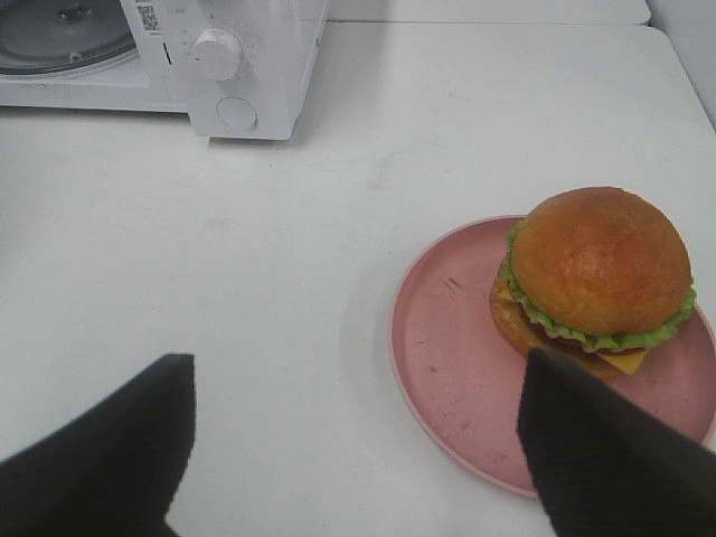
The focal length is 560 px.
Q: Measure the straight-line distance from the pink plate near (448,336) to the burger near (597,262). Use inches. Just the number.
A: 4.9
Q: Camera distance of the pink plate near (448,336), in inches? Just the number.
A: 15.8
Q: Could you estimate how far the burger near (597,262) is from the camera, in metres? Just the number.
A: 0.316
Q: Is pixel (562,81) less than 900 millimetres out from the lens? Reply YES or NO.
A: YES
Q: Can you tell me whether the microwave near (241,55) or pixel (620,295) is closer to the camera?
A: pixel (620,295)
